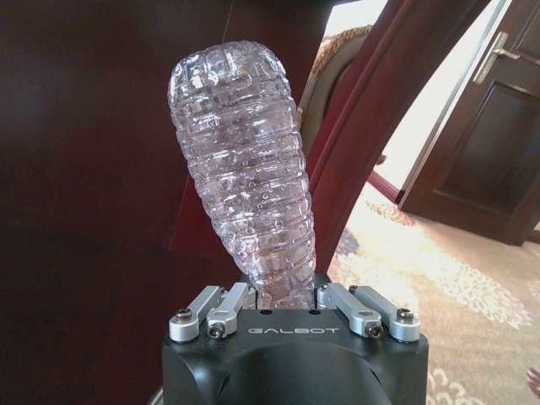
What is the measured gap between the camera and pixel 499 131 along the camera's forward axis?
1704mm

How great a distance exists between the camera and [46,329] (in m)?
0.523

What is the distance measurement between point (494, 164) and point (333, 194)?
71.71 inches

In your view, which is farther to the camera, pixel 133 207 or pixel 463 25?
pixel 133 207

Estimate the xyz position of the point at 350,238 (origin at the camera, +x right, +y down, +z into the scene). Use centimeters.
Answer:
(33.9, 13.7, 134.0)

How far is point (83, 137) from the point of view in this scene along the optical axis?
652mm

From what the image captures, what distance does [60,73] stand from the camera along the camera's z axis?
0.599m

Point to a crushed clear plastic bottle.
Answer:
(244, 169)

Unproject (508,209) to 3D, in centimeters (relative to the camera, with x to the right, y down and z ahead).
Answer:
(139.9, 3.0, 189.8)

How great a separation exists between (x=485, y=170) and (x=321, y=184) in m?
1.818

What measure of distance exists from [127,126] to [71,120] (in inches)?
4.09

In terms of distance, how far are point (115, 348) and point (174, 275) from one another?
21.3cm

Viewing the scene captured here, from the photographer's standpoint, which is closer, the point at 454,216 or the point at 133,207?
the point at 133,207

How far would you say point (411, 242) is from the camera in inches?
59.68

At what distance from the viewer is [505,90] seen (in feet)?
5.307

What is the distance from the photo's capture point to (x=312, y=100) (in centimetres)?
107.7

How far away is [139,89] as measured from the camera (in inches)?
24.97

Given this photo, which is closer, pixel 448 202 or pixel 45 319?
pixel 45 319
